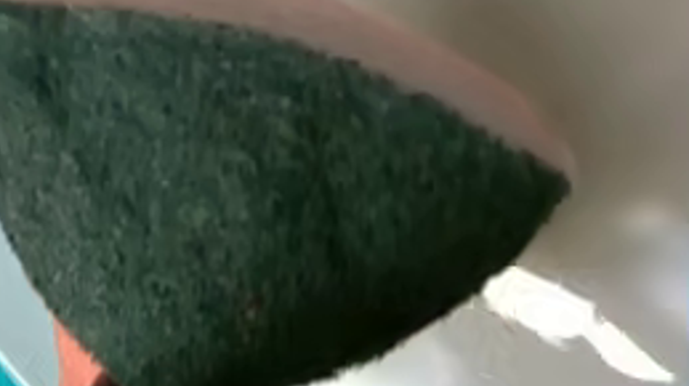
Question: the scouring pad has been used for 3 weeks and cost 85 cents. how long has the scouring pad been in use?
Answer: 3 weeks

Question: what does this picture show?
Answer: it's a close-up of a dark green scrubbing pad with a pinkish edge, in front of a shiny grey surface.

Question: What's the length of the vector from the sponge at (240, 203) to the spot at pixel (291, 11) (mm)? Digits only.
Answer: 19

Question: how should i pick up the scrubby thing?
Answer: squeeze it gently by its sides

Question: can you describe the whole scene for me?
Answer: a dark green, rough-textured scouring pad fills much of the view, with a pinkish layer showing along its top edge. behind it is a blurry, shiny greyish surface with a bright white reflection. there's a bit of orange-red and some teal down in the bottom left corner.

